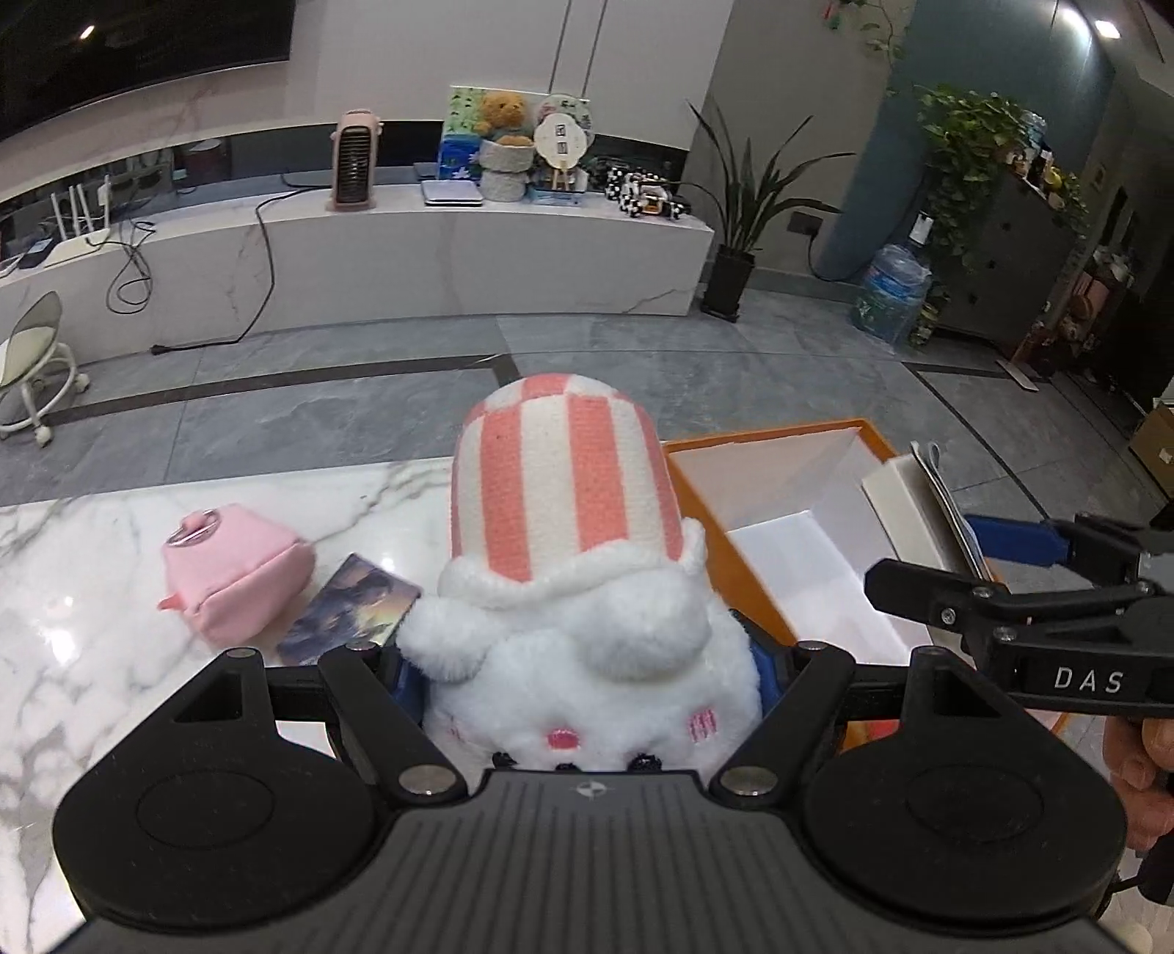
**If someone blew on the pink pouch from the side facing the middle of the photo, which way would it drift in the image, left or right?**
Left.

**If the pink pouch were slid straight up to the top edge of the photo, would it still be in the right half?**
No.

